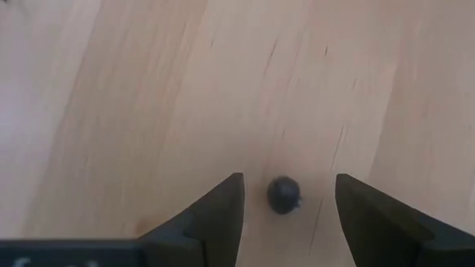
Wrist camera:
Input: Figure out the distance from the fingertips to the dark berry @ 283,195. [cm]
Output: About 0.3 centimetres
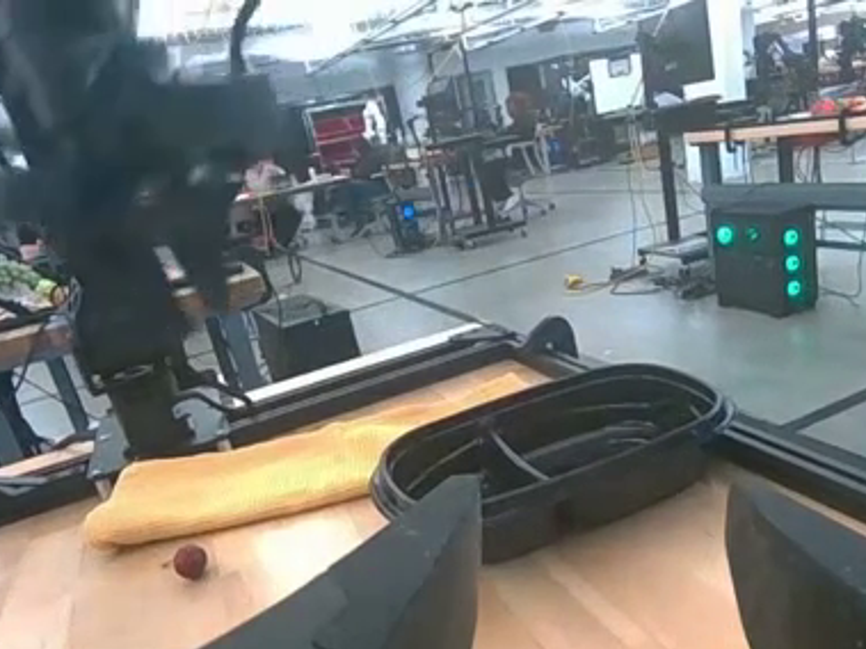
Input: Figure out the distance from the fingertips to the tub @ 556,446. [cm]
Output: About 43.3 centimetres
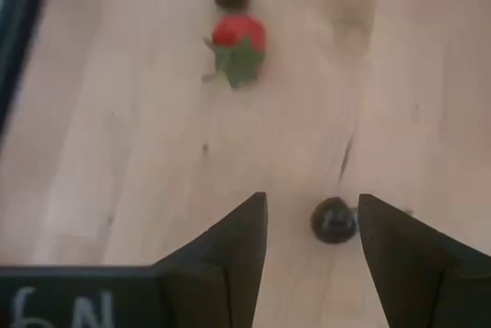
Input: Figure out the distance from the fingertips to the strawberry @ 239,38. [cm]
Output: About 11.8 centimetres
